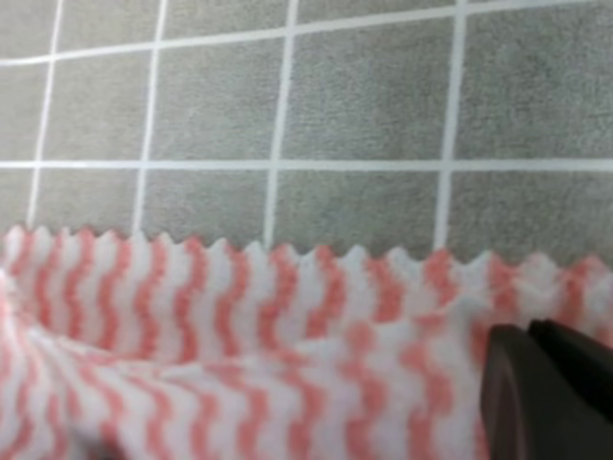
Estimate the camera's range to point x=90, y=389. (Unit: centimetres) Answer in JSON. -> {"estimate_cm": 17.6}
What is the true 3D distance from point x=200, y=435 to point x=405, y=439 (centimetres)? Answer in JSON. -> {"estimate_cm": 5.6}
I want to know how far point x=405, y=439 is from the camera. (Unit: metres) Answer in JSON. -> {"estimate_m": 0.136}
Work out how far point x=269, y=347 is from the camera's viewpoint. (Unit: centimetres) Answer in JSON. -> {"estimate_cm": 15.8}
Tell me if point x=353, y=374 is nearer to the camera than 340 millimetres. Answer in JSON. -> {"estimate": true}
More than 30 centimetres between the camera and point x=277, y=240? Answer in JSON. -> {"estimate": false}
